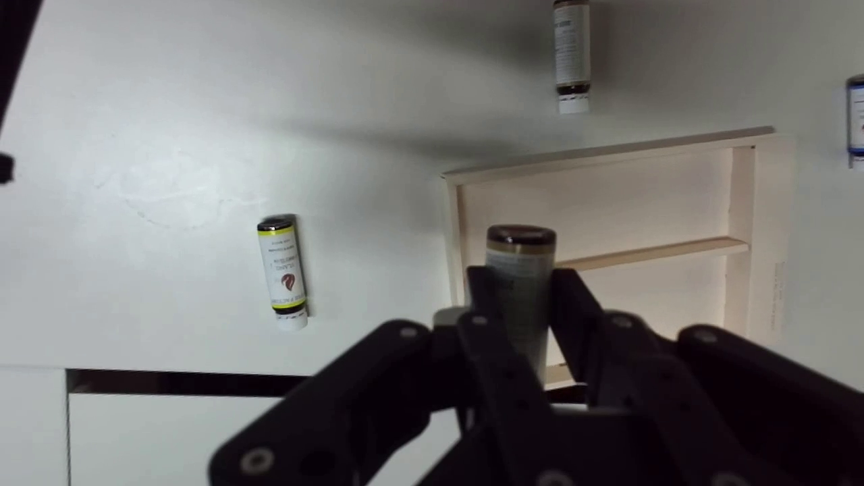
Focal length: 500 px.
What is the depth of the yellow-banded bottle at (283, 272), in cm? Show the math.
Actual span ~ 2.6 cm
Edges: (265, 275), (303, 269)
Span in pixels = sqrt((303 - 265)**2 + (275 - 269)**2) = 38 px
Depth = focal length * actual span / span in pixels = 500 * 2.6 / 38 = 34.2 cm
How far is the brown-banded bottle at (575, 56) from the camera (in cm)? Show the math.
Actual span ~ 2.4 cm
Edges: (554, 57), (589, 56)
Span in pixels = sqrt((589 - 554)**2 + (57 - 56)**2) = 35 px
Depth = focal length * actual span / span in pixels = 500 * 2.4 / 35 = 34.3 cm
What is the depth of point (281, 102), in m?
0.34
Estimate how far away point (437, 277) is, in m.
0.39
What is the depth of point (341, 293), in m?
0.38
